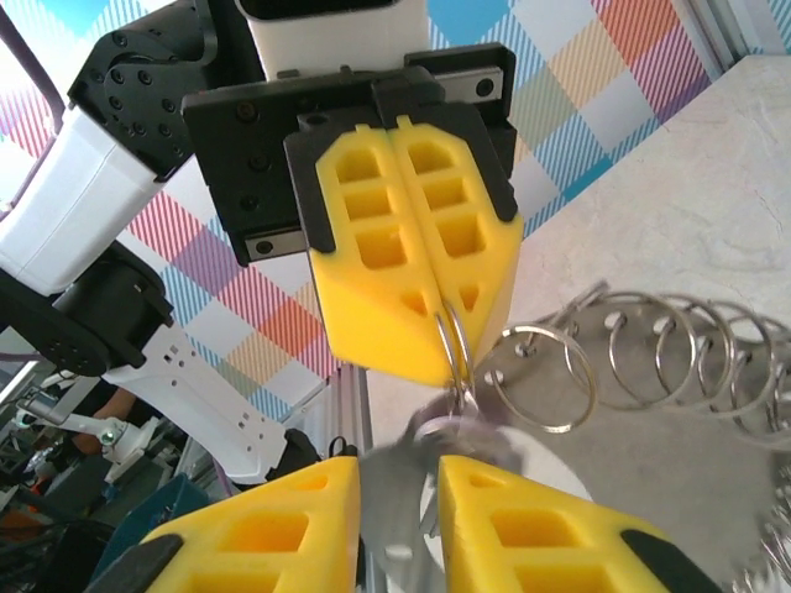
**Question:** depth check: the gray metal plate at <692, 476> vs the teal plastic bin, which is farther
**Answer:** The teal plastic bin.

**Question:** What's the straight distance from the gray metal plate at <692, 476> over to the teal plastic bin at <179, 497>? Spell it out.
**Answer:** Seventy-nine centimetres.

